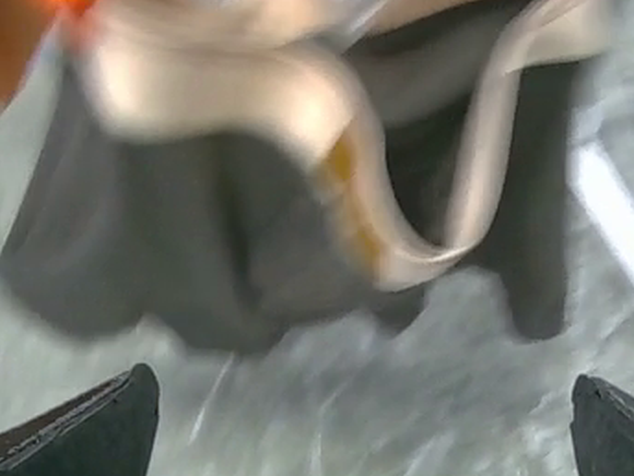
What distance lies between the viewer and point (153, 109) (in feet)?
0.77

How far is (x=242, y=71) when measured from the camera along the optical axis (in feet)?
0.76

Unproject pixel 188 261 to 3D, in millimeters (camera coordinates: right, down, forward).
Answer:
(-51, 10, 298)

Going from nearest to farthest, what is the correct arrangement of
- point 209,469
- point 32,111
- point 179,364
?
point 209,469 → point 179,364 → point 32,111

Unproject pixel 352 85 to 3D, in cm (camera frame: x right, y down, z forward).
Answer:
(1.2, -4.8, 23.3)

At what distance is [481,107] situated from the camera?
21.5 cm

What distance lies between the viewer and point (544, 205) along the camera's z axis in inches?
11.34

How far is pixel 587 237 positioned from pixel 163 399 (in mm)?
340

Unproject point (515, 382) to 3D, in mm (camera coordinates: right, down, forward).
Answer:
(139, 101, 489)

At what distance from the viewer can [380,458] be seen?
45.8cm

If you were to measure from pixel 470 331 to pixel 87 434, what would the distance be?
419mm

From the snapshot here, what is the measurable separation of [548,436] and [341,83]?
33.5 centimetres

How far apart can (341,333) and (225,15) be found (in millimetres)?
315

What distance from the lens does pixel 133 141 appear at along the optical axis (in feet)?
0.81

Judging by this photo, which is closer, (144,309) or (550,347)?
(144,309)

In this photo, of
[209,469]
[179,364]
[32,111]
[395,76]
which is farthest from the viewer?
[32,111]

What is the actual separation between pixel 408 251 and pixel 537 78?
73 mm

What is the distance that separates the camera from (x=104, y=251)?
0.29 m

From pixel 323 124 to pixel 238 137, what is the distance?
1.28 inches

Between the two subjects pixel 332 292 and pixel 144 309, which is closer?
pixel 332 292

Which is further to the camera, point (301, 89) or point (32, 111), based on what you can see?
point (32, 111)

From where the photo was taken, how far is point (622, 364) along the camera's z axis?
49.9 cm

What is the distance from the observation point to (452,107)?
0.751ft
